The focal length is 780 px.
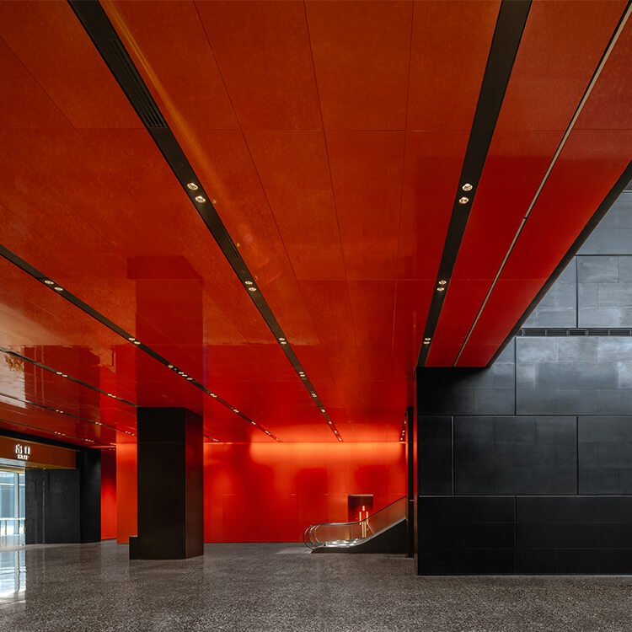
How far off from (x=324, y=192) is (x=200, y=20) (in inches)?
109

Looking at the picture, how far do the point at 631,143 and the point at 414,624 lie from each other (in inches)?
248

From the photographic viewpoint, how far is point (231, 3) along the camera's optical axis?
14.3 ft

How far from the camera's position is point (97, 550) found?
29312mm

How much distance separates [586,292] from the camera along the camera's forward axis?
53.3 feet

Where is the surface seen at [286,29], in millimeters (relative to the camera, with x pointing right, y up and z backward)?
(-172, 1700, -4613)

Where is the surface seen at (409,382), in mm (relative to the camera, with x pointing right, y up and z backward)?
(2240, -1612, -18734)

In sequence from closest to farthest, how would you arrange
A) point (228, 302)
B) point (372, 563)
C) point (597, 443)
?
point (228, 302)
point (597, 443)
point (372, 563)

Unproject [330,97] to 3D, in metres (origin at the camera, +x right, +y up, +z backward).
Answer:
(0.10, 1.52, -5.41)

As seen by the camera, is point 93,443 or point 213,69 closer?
point 213,69

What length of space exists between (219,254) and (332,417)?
17593 mm

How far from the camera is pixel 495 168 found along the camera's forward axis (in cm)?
668

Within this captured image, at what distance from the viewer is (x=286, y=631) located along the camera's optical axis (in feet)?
30.3

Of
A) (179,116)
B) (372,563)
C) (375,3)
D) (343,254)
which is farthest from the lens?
(372,563)

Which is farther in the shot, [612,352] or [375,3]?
[612,352]

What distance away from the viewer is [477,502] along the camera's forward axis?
15445mm

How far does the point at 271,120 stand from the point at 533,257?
459 centimetres

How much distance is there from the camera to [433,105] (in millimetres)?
5551

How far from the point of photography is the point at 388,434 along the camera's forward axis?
3192 centimetres

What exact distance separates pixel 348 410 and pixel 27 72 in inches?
782

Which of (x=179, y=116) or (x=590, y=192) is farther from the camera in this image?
(x=590, y=192)

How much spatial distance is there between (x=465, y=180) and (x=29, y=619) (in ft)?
28.0

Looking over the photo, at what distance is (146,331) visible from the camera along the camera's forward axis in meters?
12.9
